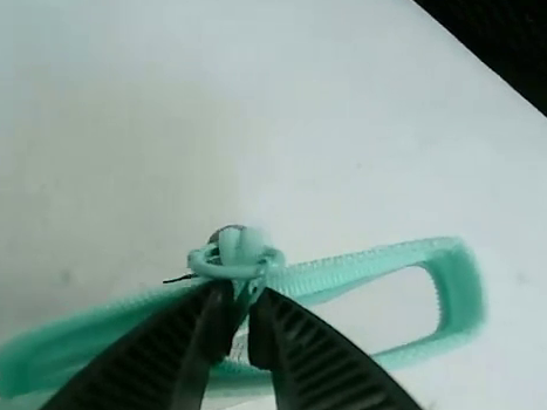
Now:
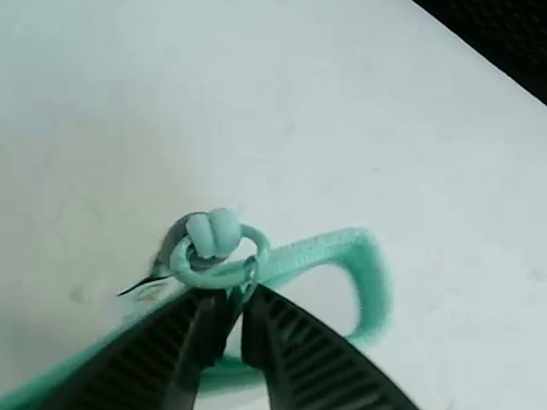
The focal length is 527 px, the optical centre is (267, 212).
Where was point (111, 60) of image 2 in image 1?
[129, 91]
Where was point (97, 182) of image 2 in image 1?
[107, 200]
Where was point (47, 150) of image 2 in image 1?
[63, 168]
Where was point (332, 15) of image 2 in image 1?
[329, 69]
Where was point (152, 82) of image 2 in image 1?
[165, 114]
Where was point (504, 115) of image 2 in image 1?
[476, 169]
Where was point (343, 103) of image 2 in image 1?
[334, 147]
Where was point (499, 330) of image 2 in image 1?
[462, 363]
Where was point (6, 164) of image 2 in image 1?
[24, 177]
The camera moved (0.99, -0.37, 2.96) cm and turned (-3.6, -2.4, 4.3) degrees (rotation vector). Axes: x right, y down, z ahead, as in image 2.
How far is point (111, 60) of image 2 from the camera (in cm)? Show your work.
Same point in image 1: (129, 91)
Lens distortion: small
Without the rotation = (129, 91) rotated by (3.6, 2.4, -4.3) degrees = (140, 67)
Shift in x = 140 - 111 = 29 px
Pixels from centre = 140 - 267 = -127 px
Depth = (focal length * move right - pixels from centre * move ahead) / shift = (527 * 0.99 - (-127) * 2.96) / 29 = (521.73 - (-375.92)) / 29 = 897.65 / 29 = 31.0 cm
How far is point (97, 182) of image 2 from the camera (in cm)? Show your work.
Same point in image 1: (107, 200)
Lens distortion: small
Without the rotation = (107, 200) rotated by (3.6, 2.4, -4.3) degrees = (129, 178)
Shift in x = 129 - 97 = 32 px
Pixels from centre = 129 - 267 = -138 px
Depth = (focal length * move right - pixels from centre * move ahead) / shift = (527 * 0.99 - (-138) * 2.96) / 32 = (521.73 - (-408.48)) / 32 = 930.21 / 32 = 29.1 cm
